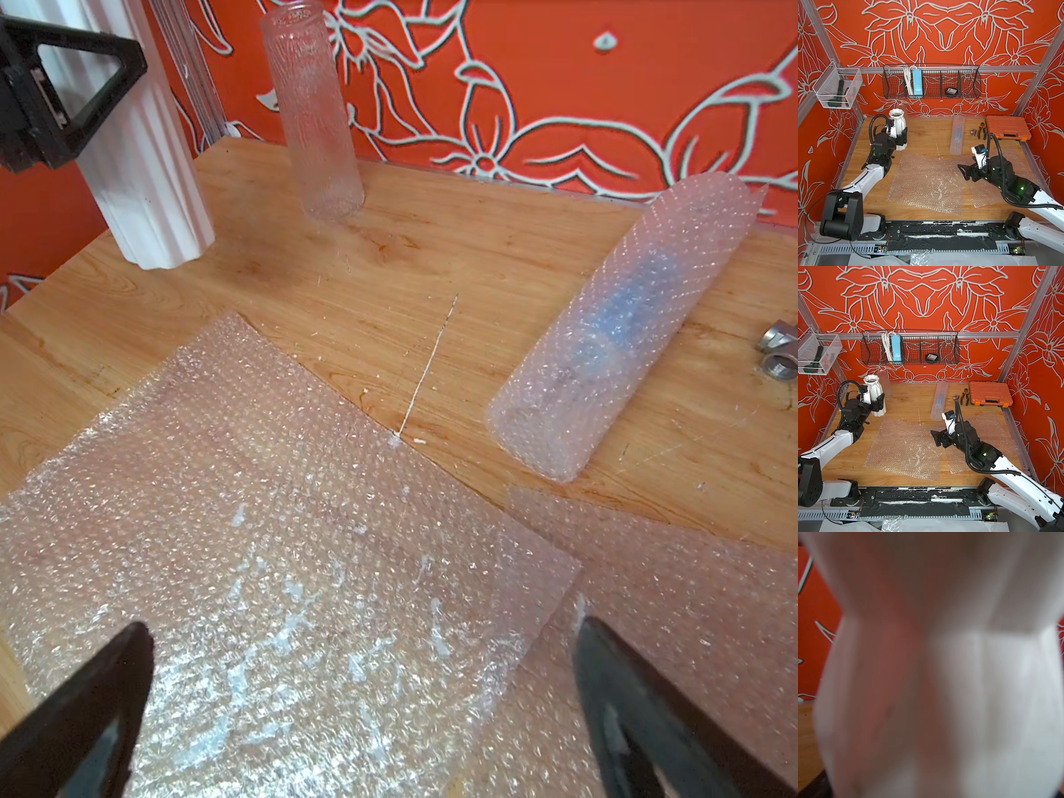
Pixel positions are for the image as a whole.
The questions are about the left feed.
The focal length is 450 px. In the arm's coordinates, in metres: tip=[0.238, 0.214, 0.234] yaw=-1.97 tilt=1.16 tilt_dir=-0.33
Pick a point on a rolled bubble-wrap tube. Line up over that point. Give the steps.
Rolled bubble-wrap tube: pixel (626, 324)
Going straight down, the gripper lands at: (428, 734)
Offset right in the picture ~ 0.169 m
Offset up in the picture ~ 0.228 m
Picture right, in the arm's axes = (cos(yaw), sin(yaw)) = (cos(-1.97), sin(-1.97)) = (-0.389, -0.921)
Picture up, in the arm's axes = (-sin(yaw), cos(yaw)) = (0.921, -0.389)
Move = offset right * picture right + offset up * picture up = 0.169 * (-0.389, -0.921) + 0.228 * (0.921, -0.389) = (0.144, -0.244) m
Goal = tip + move = (0.238, 0.214) + (0.144, -0.244) = (0.382, -0.030) m
Distance to move = sqrt(0.144**2 + (-0.244)**2) = 0.283 m
Already lined up (within 0.02 m)? 0.283 >= 0.02, so no
